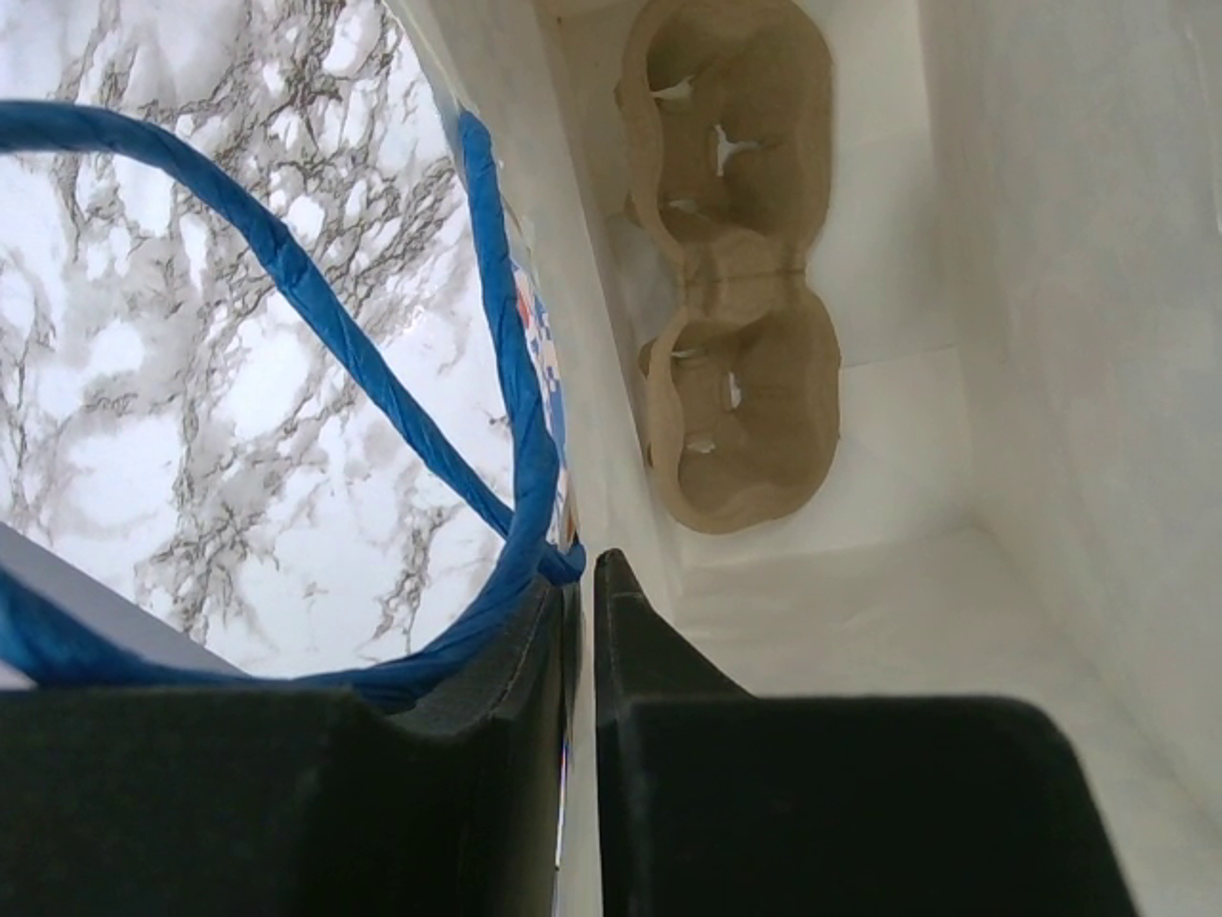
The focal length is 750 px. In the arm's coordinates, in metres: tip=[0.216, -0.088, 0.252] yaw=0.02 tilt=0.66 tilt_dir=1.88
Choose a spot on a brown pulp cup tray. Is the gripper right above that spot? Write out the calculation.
Brown pulp cup tray: at (722, 94)
Where the gripper would land: (702, 401)
Error right in the image ≈ 0.006 m
Error up in the image ≈ 0.132 m
Image right, in the arm's axes = (cos(yaw), sin(yaw)) = (cos(0.02), sin(0.02)) = (1.000, 0.020)
Image up, in the arm's axes = (-sin(yaw), cos(yaw)) = (-0.020, 1.000)
Move = error right * image right + error up * image up = 0.006 * (1.000, 0.020) + 0.132 * (-0.020, 1.000) = (0.003, 0.132) m
New position = tip + move = (0.216, -0.088) + (0.003, 0.132) = (0.219, 0.044) m
Length of the move = sqrt(0.003^2 + 0.132^2) = 0.132 m
Lined up (within 0.02 m)? 0.132 >= 0.02, so no
